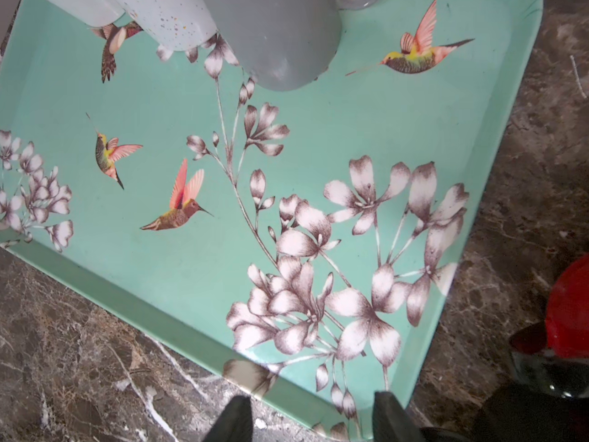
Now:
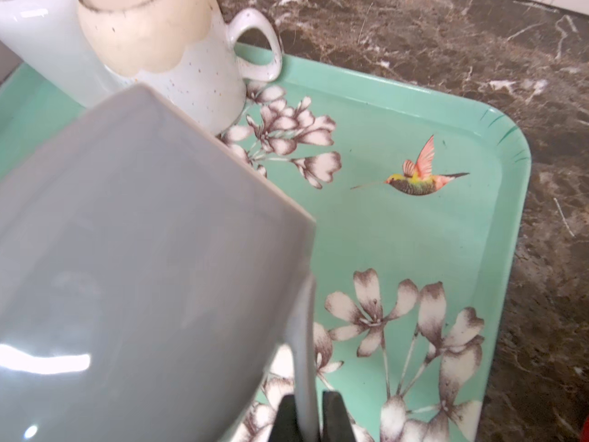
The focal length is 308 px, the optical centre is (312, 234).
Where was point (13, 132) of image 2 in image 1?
[39, 62]
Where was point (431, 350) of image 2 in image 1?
[419, 225]
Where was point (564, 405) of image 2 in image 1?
[543, 265]
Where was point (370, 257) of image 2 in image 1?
[366, 144]
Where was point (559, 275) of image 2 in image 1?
[561, 142]
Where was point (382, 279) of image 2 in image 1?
[376, 164]
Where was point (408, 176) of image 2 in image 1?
[405, 52]
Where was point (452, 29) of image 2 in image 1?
out of view
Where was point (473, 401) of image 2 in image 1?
[450, 263]
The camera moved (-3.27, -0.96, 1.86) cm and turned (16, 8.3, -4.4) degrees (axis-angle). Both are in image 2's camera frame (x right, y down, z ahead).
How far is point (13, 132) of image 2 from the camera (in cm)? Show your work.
Match in image 1: (39, 62)
Lens distortion: small, but non-square pixels can throw off triangulation
Depth by eye ≈ 28.5 cm
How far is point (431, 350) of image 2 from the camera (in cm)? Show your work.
Match in image 1: (419, 225)
Lens distortion: small, but non-square pixels can throw off triangulation
Depth by eye ≈ 18.5 cm
